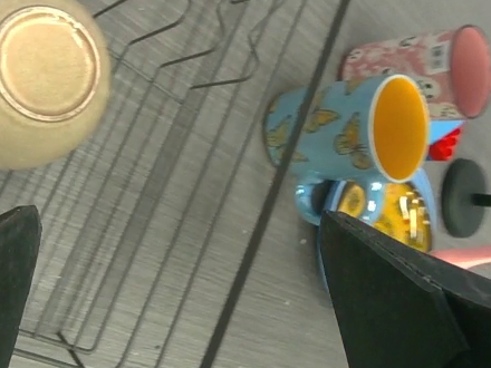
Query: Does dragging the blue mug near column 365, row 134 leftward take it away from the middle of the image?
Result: No.
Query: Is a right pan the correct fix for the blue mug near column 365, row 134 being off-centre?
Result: Yes.
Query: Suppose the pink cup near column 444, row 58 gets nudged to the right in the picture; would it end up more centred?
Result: No.
